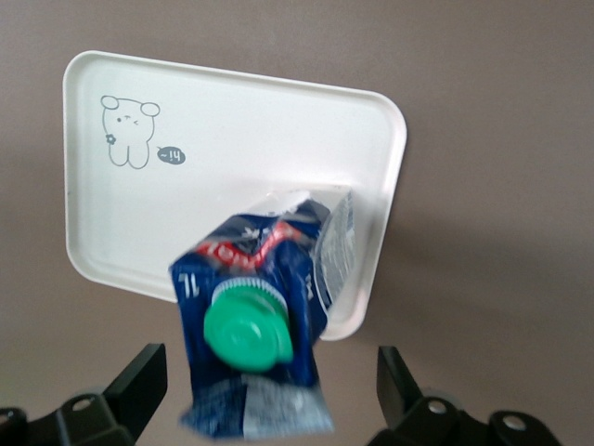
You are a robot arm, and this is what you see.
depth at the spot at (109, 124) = 34.3 cm
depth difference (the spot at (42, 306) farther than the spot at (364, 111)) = 11.9 cm
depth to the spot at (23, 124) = 36.2 cm
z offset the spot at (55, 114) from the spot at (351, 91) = 6.4 cm
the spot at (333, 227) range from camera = 21.0 cm
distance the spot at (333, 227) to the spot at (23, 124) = 35.3 cm
